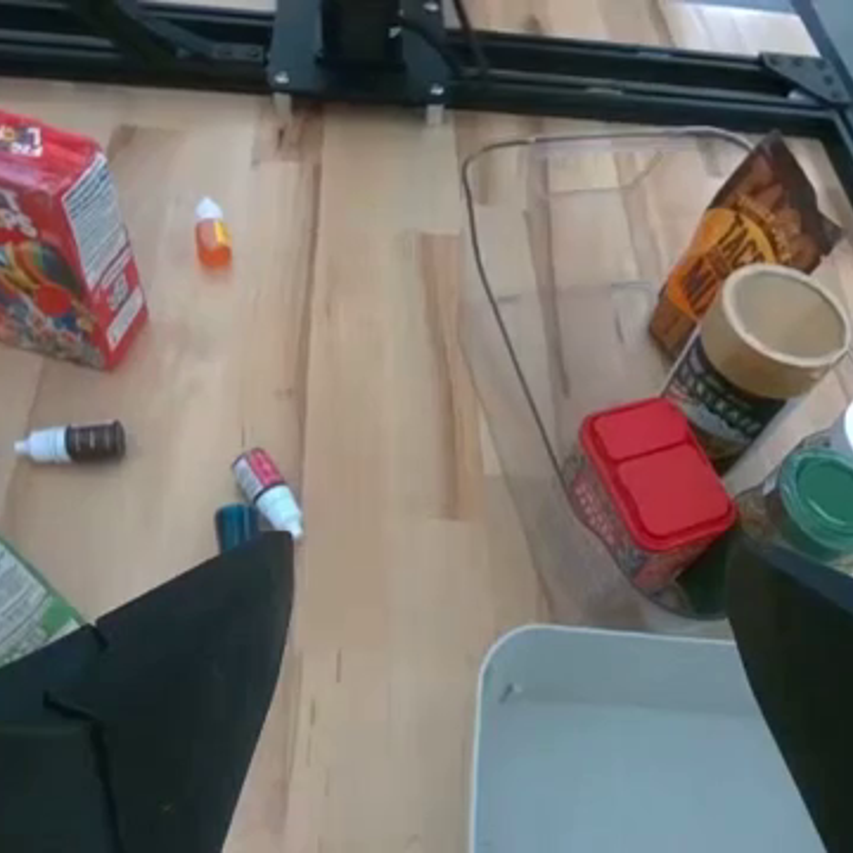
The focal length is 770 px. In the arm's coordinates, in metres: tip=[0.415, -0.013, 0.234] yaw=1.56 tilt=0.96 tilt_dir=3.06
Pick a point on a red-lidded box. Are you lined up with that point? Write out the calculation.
Red-lidded box: at (652, 498)
Going straight down, the gripper lands at: (410, 815)
Error right in the picture ≈ 0.087 m
Error up in the picture ≈ 0.105 m
Picture right, in the arm's axes = (cos(yaw), sin(yaw)) = (cos(1.56), sin(1.56)) = (0.011, 1.000)
Picture up, in the arm's axes = (-sin(yaw), cos(yaw)) = (-1.000, 0.011)
Move = error right · picture right + error up · picture up = 0.087 · (0.011, 1.000) + 0.105 · (-1.000, 0.011) = (-0.104, 0.088) m
New position = tip + move = (0.415, -0.013) + (-0.104, 0.088) = (0.311, 0.075) m
Length of the move = √((-0.104)² + 0.088²) = 0.136 m
Lined up (within 0.02 m)? 0.136 ≥ 0.02, so no
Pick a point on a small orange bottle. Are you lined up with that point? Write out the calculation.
Small orange bottle: at (214, 247)
Going straight down, the gripper lands at: (410, 815)
Error right in the picture ≈ -0.127 m
Error up in the picture ≈ 0.291 m
Picture right, in the arm's axes = (cos(yaw), sin(yaw)) = (cos(1.56), sin(1.56)) = (0.011, 1.000)
Picture up, in the arm's axes = (-sin(yaw), cos(yaw)) = (-1.000, 0.011)
Move = error right · picture right + error up · picture up = -0.127 · (0.011, 1.000) + 0.291 · (-1.000, 0.011) = (-0.292, -0.124) m
New position = tip + move = (0.415, -0.013) + (-0.292, -0.124) = (0.123, -0.137) m
Length of the move = √((-0.292)² + (-0.124)²) = 0.317 m
Lined up (within 0.02 m)? 0.317 ≥ 0.02, so no
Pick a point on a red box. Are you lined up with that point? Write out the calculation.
Red box: at (10, 178)
Going straight down, the gripper lands at: (410, 815)
Error right in the picture ≈ -0.181 m
Error up in the picture ≈ 0.213 m
Picture right, in the arm's axes = (cos(yaw), sin(yaw)) = (cos(1.56), sin(1.56)) = (0.011, 1.000)
Picture up, in the arm's axes = (-sin(yaw), cos(yaw)) = (-1.000, 0.011)
Move = error right · picture right + error up · picture up = -0.181 · (0.011, 1.000) + 0.213 · (-1.000, 0.011) = (-0.215, -0.179) m
New position = tip + move = (0.415, -0.013) + (-0.215, -0.179) = (0.200, -0.192) m
Length of the move = √((-0.215)² + (-0.179)²) = 0.280 m
Lined up (within 0.02 m)? 0.280 ≥ 0.02, so no
